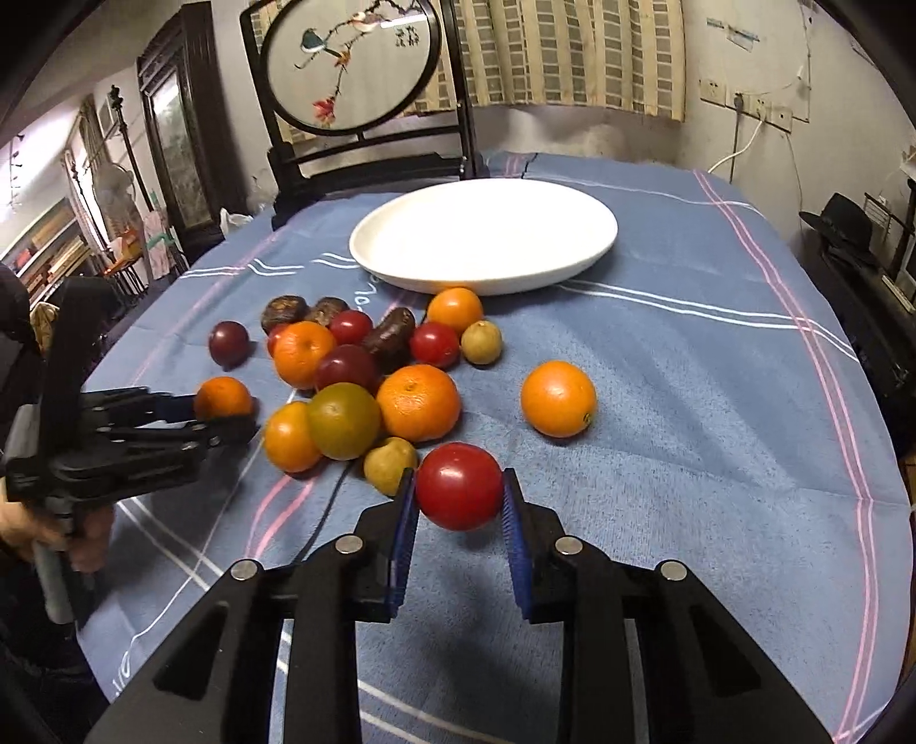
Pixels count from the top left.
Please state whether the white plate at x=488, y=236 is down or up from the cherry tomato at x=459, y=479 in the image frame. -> up
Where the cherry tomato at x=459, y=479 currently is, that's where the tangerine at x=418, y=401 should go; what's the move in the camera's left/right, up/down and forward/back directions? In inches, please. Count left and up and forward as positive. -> -0.8, -0.9, -2.5
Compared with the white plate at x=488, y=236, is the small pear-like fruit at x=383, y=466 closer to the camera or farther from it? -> closer
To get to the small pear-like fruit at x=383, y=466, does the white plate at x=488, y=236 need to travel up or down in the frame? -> down
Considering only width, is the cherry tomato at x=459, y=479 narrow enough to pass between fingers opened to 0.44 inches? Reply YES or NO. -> NO.
